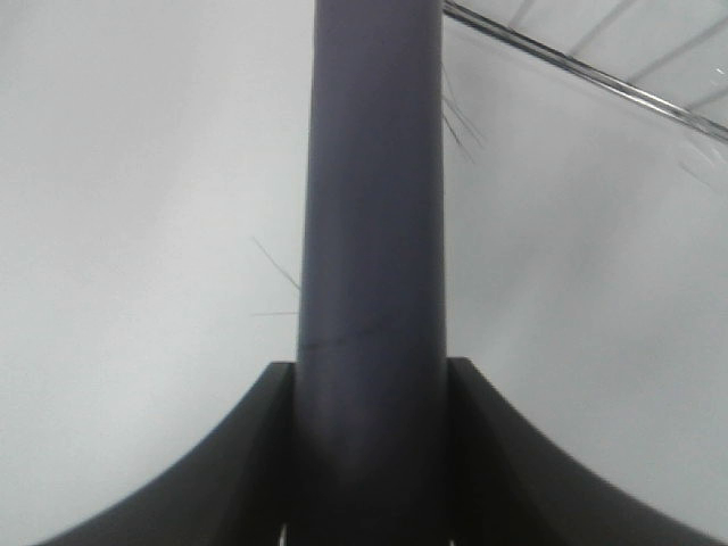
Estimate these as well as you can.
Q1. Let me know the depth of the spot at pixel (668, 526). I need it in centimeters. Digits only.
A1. 6

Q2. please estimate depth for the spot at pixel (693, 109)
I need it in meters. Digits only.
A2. 0.33

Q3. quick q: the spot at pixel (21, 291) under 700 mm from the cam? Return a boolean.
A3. True

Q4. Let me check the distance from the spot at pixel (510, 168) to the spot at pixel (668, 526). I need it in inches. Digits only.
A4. 11

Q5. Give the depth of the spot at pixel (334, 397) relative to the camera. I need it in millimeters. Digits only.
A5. 96

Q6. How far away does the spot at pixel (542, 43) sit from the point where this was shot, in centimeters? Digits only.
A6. 33

